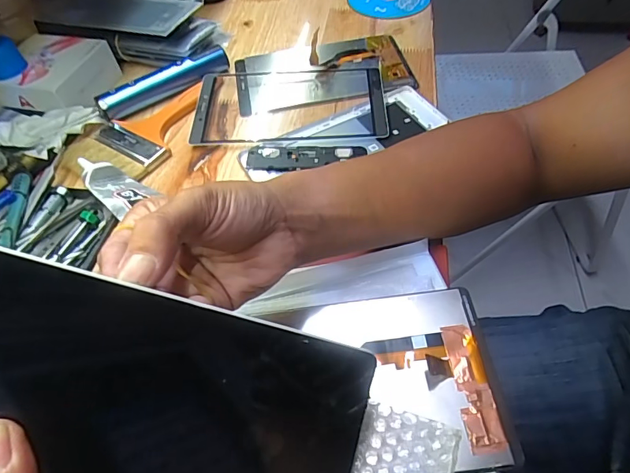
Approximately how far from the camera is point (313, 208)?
0.927 ft

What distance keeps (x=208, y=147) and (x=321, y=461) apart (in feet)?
1.077

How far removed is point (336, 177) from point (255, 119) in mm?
222

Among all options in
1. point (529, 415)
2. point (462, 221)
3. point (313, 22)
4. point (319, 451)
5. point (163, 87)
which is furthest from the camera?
point (313, 22)

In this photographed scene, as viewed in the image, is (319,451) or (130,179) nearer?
(319,451)

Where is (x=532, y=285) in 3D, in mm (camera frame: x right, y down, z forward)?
(567, 128, 1122)

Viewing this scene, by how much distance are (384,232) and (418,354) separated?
87 millimetres

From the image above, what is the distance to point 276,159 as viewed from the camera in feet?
1.423

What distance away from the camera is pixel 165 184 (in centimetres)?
43.2

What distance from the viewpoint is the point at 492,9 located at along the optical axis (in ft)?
5.417

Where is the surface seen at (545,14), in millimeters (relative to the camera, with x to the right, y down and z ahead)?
(481, -462, 896)

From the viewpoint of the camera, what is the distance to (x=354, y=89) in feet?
1.606

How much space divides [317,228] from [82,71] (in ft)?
1.196

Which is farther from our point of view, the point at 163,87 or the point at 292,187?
the point at 163,87

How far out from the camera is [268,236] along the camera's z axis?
266 mm

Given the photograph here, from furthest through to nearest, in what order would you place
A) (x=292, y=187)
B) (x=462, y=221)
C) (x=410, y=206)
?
(x=462, y=221) → (x=410, y=206) → (x=292, y=187)

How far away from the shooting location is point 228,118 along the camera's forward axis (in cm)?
48.5

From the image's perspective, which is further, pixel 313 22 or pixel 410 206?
pixel 313 22

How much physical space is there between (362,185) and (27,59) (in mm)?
428

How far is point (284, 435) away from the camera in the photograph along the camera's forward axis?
0.716 ft

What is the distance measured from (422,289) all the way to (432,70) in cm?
30.6

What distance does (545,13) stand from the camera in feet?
2.931

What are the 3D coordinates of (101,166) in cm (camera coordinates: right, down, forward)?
(-19.3, -6.3, 40.9)
